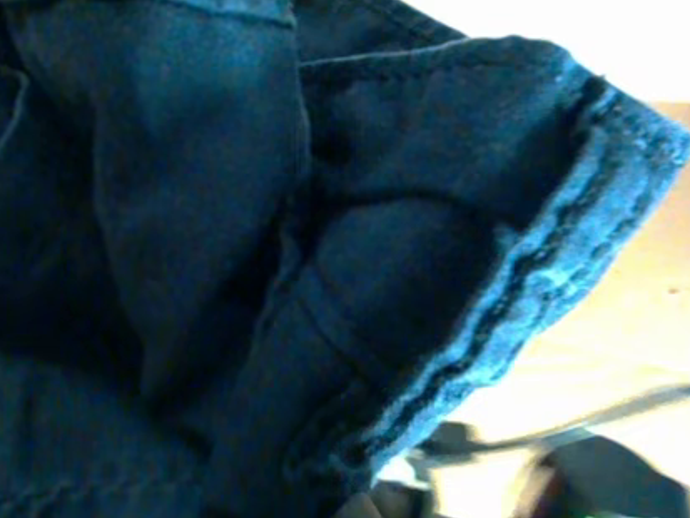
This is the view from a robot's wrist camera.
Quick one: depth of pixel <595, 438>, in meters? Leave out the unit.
0.301

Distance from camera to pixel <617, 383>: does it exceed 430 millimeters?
yes

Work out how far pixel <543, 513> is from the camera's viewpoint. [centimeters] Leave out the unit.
27.5

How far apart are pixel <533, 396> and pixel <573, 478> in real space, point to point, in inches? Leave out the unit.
29.4

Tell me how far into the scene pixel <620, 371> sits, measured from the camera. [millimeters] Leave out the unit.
944

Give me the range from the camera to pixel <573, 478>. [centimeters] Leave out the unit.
27.2

